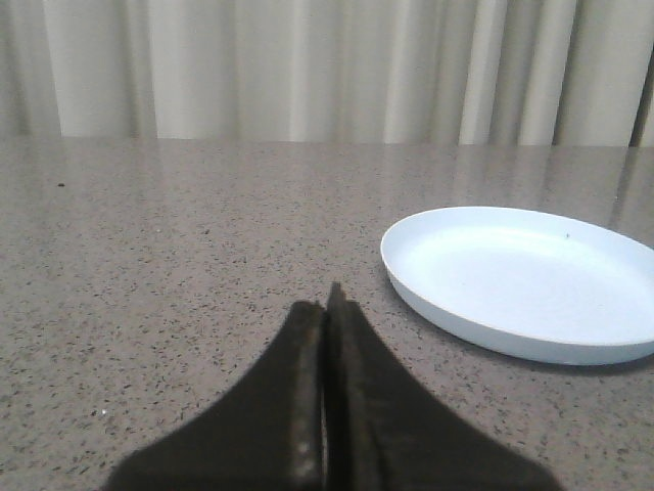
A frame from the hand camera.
<question>So how far away from us is the point at <616, 74> in this picture?
[A] 16.1 cm
[B] 141.9 cm
[C] 33.3 cm
[D] 68.7 cm</question>
<answer>[D]</answer>
<question>Of the point at <145, 238> and the point at <207, 100>, which is a longer way from the camera?
[A] the point at <207, 100>
[B] the point at <145, 238></question>
<answer>[A]</answer>
<question>I'd like to know the distance between the point at <364, 49> and the point at <207, 100>.
[A] 45.9 cm
[B] 21.9 cm</question>
<answer>[B]</answer>
<question>Which lies at the greater depth: the point at <454, 406> or the point at <364, 49>?
[A] the point at <364, 49>
[B] the point at <454, 406></question>
<answer>[A]</answer>
